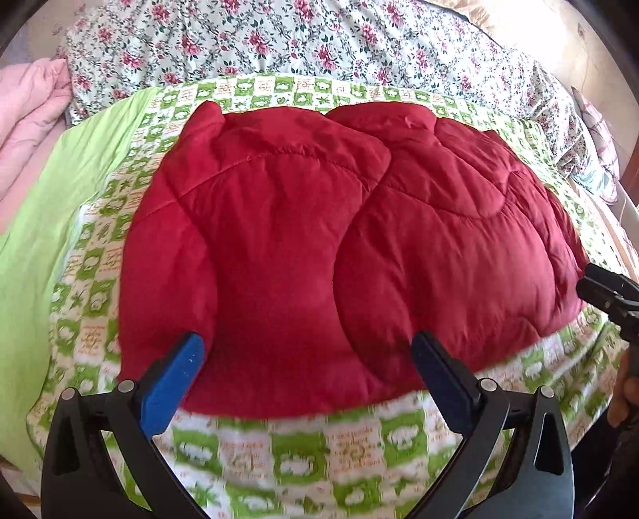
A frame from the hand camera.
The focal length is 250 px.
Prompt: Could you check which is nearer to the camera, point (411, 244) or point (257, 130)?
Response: Point (411, 244)

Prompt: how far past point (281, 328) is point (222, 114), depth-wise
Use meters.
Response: About 0.119m

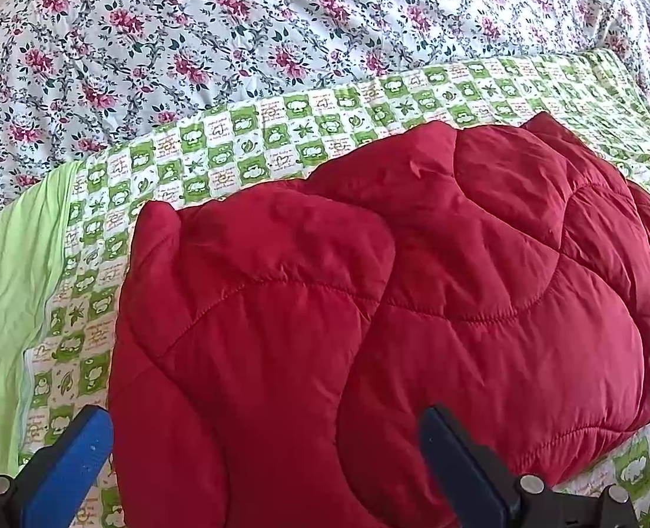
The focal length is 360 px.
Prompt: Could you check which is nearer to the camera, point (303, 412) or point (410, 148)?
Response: Point (303, 412)

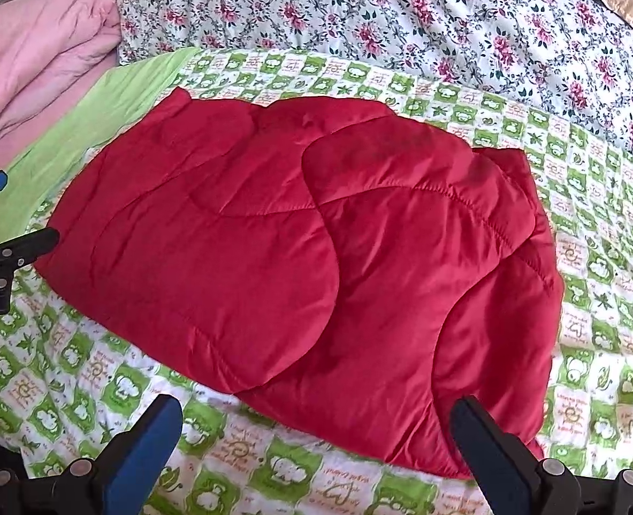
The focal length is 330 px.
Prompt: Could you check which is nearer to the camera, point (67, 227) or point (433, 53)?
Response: Point (67, 227)

